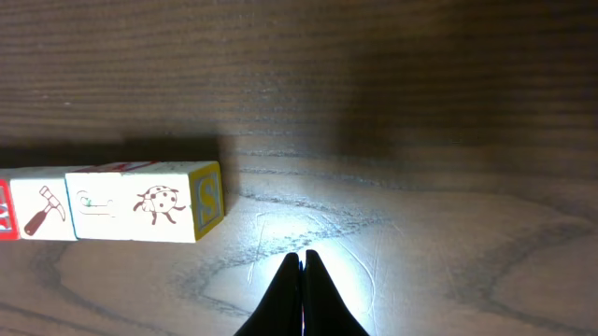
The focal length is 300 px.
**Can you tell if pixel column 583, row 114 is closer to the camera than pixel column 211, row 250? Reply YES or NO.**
YES.

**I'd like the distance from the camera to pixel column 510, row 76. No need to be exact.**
12 cm.

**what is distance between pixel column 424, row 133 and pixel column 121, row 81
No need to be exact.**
15 cm.

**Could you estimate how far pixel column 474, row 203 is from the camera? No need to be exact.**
13 cm.

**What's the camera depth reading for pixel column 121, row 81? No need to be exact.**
15 cm.

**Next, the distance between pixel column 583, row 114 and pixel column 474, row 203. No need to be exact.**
5 cm.

